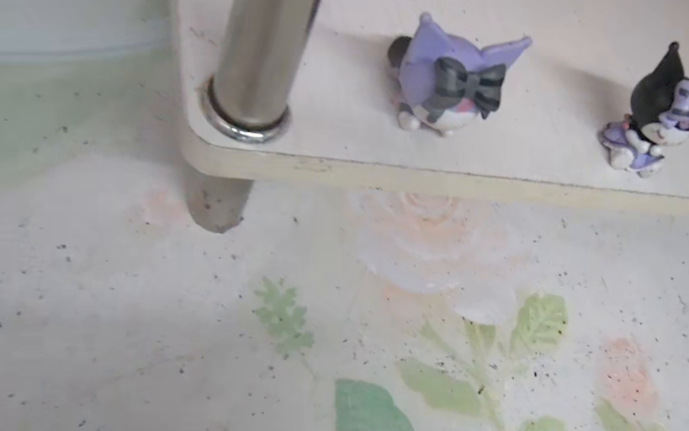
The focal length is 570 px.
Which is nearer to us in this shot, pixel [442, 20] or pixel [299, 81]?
pixel [299, 81]
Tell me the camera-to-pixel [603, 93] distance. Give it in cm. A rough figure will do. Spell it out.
thirty-one centimetres
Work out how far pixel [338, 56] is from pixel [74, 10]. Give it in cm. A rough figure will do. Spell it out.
thirteen centimetres
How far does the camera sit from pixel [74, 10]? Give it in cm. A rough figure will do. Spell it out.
twenty-nine centimetres
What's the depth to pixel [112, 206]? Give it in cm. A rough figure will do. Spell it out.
twenty-five centimetres
